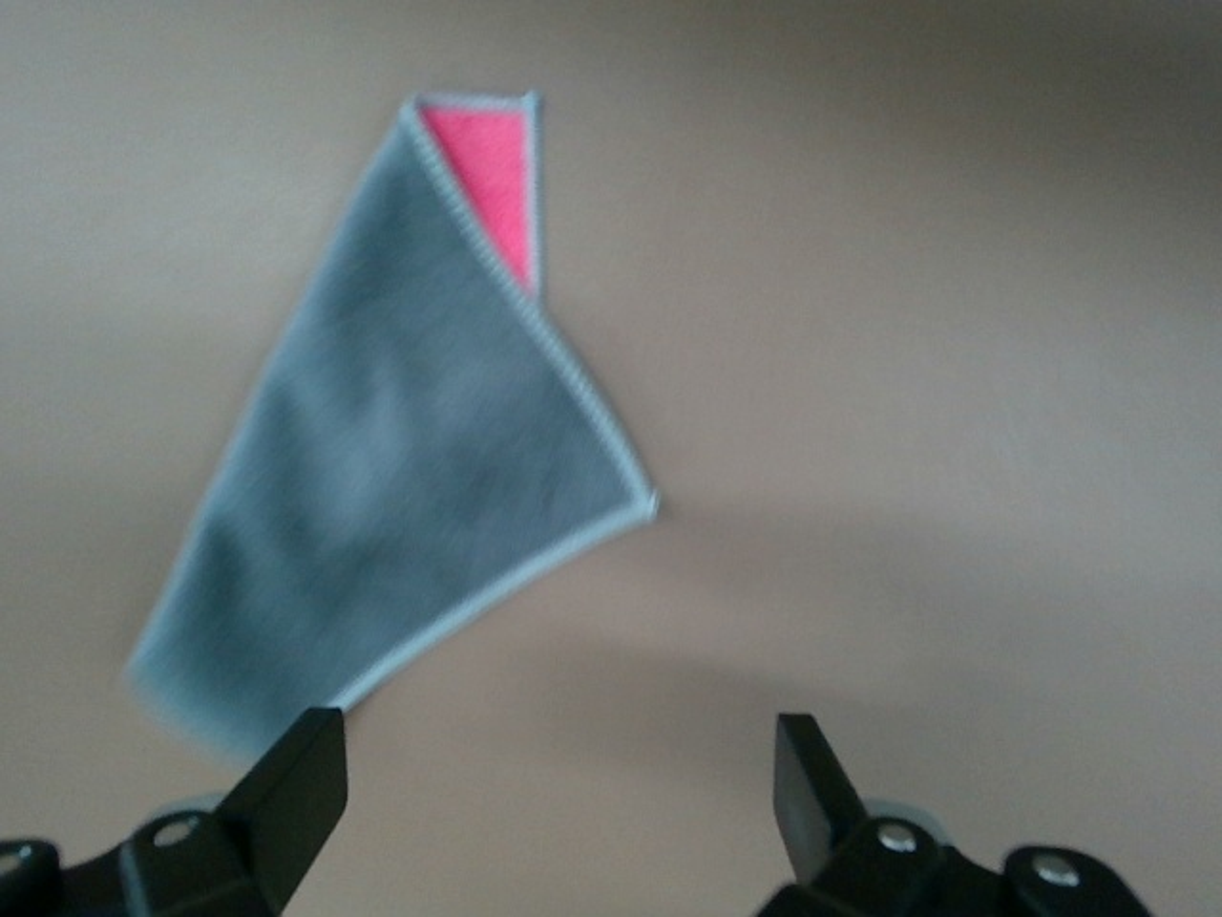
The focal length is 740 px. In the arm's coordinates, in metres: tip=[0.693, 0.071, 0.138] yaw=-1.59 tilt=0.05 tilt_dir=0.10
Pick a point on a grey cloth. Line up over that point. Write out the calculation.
Grey cloth: at (426, 453)
Spot straight below the gripper: (588, 583)
Gap right in the image ≈ -0.063 m
Gap up in the image ≈ 0.055 m
Image right, in the arm's axes = (cos(yaw), sin(yaw)) = (cos(-1.59), sin(-1.59)) = (-0.019, -1.000)
Image up, in the arm's axes = (-sin(yaw), cos(yaw)) = (1.000, -0.019)
Move = gap right × image right + gap up × image up = -0.063 × (-0.019, -1.000) + 0.055 × (1.000, -0.019) = (0.056, 0.062) m
Goal = tip + move = (0.693, 0.071) + (0.056, 0.062) = (0.749, 0.133) m
Distance to move = √(0.056² + 0.062²) = 0.084 m
Lined up already (within 0.02 m)? 0.084 ≥ 0.02, so no
